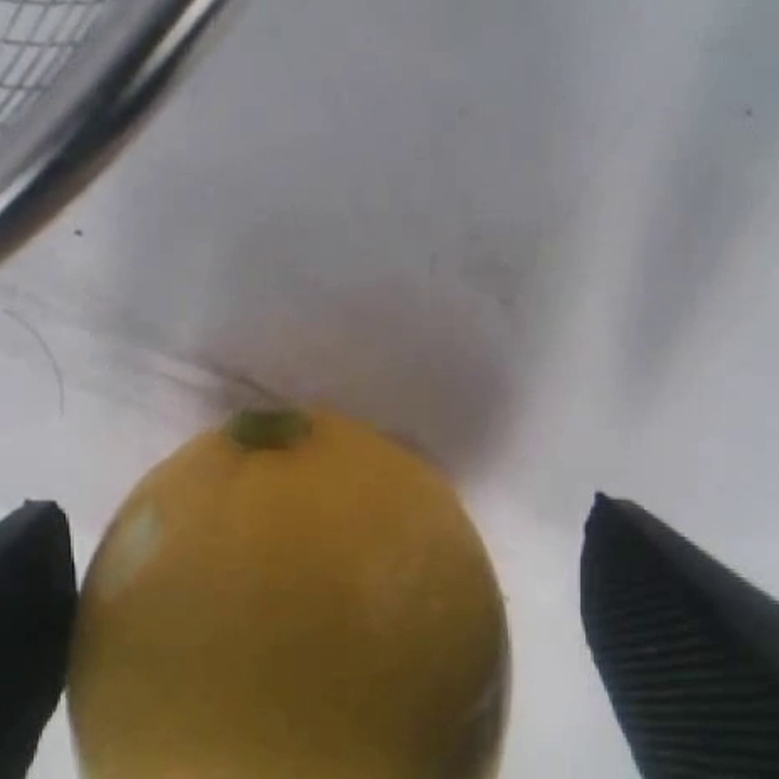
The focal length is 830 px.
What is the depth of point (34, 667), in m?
0.104
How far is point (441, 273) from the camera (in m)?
0.132
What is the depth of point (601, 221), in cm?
12.9
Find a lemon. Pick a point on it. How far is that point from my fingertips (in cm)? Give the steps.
Where the fingertips would meet: at (330, 558), depth ≈ 12.0 cm
Lemon: at (290, 596), depth ≈ 9.3 cm
Ahead = object depth - fingertip depth = 9.3 - 12.0 = -2.7 cm
Right of the fingertips ≈ -0.5 cm
Down from the fingertips ≈ -0.3 cm
Straight-line distance = √(ahead² + right² + down²) = √((-2.7)² + (-0.5)² + (-0.3)²) = 2.8 cm
